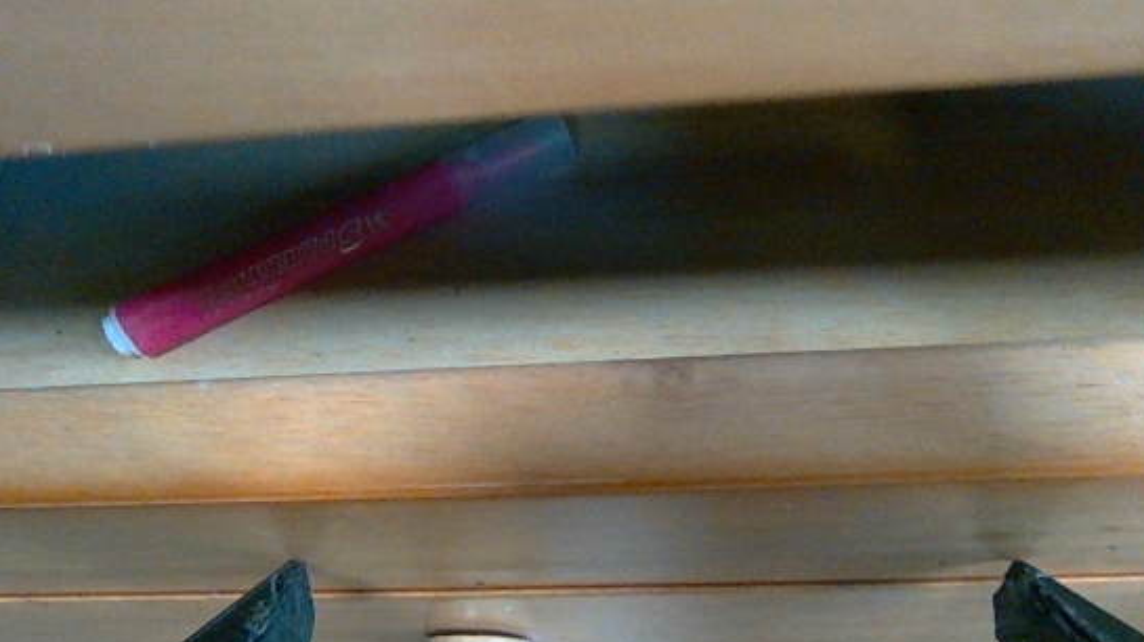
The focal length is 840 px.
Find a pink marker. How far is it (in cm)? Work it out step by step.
Pixel: (328, 238)
Opposite edges: (109, 342), (570, 133)
Apparent size = sqrt((570 - 109)^2 + (342 - 133)^2) = 506 px
Physical size: about 12.7 cm
Distance = focal length * physical size / apparent size = 840 * 12.7 / 506 = 21.1 cm
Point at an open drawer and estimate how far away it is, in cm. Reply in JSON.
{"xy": [569, 416], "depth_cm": 8.2}
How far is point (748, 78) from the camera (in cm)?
8.2
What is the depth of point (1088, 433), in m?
0.082
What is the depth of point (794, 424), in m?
0.080
